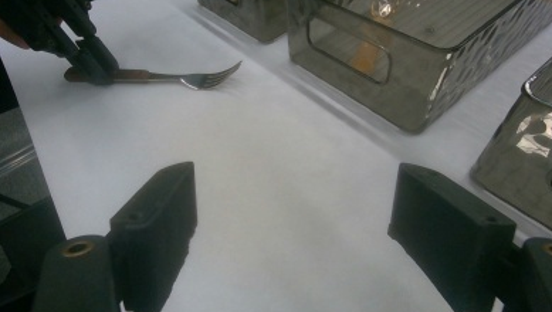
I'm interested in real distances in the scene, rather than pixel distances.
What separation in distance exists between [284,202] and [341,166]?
0.051 meters

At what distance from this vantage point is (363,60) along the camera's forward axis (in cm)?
25.5

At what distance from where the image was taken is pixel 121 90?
31.3 cm

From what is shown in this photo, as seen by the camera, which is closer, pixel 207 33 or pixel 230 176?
pixel 230 176

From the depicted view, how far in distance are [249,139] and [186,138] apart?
5.5 centimetres

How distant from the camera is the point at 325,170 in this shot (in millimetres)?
231

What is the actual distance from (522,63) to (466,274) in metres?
0.294

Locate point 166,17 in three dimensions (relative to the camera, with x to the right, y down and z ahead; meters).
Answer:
(-0.142, -0.180, 0.396)

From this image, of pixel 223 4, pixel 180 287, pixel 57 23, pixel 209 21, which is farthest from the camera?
pixel 209 21

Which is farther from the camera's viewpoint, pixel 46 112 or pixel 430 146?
pixel 46 112

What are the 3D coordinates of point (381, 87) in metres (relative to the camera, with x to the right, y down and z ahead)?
(0.079, -0.052, 0.237)

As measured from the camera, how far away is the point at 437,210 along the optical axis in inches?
3.18

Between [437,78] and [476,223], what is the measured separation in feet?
0.508

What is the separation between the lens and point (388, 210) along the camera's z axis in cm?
20.7

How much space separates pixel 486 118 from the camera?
0.247 m

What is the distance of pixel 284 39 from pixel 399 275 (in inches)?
10.34

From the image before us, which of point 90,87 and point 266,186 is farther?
point 90,87

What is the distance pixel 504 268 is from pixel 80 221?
25.1 centimetres

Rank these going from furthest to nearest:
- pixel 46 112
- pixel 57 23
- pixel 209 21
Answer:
1. pixel 209 21
2. pixel 46 112
3. pixel 57 23

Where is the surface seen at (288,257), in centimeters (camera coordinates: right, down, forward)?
(0.8, 6.4, 19.4)

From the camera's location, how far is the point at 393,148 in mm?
238

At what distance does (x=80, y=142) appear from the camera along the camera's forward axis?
0.896 feet

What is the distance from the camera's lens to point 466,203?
76 mm
